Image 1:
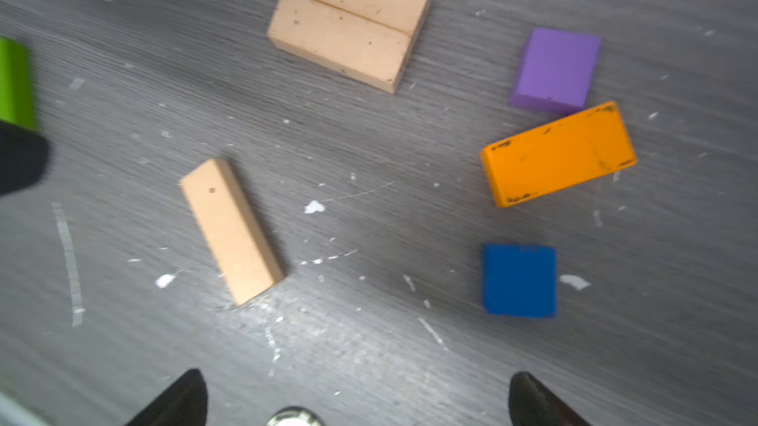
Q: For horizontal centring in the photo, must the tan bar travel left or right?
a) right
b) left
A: a
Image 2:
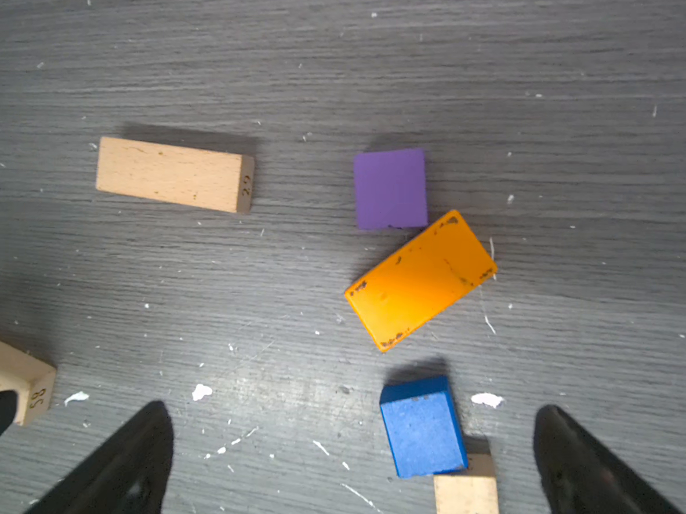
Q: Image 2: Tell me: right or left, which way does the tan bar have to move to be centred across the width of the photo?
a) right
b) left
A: b
